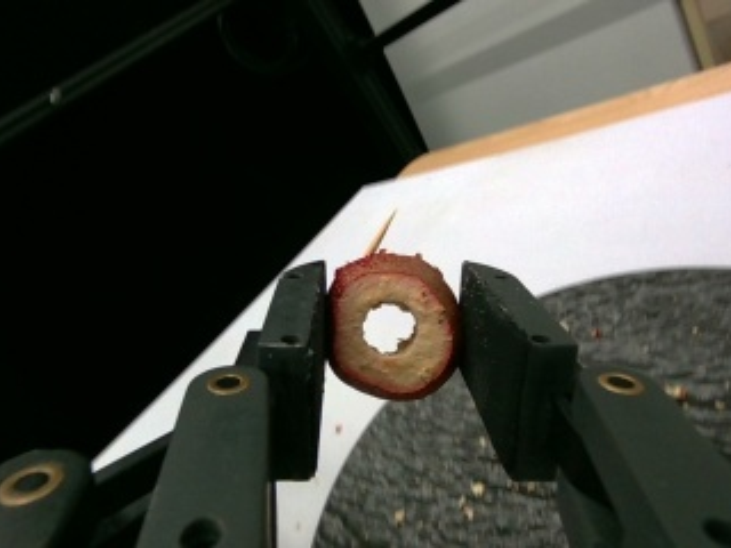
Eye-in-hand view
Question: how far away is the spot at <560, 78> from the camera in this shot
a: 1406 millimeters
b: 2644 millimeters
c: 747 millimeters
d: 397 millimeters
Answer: a

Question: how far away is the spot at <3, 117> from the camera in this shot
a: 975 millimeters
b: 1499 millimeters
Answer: a

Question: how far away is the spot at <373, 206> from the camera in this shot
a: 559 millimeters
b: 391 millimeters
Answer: a

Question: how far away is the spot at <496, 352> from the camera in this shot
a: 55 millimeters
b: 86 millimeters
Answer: b

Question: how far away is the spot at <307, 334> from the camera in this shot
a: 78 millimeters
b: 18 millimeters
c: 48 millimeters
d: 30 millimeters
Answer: a

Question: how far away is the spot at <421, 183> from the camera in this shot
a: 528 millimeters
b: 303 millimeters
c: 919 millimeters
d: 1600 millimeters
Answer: a

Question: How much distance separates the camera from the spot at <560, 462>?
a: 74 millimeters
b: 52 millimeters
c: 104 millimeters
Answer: a

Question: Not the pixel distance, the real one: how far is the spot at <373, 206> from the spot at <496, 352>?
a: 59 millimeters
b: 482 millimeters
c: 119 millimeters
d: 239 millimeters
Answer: b

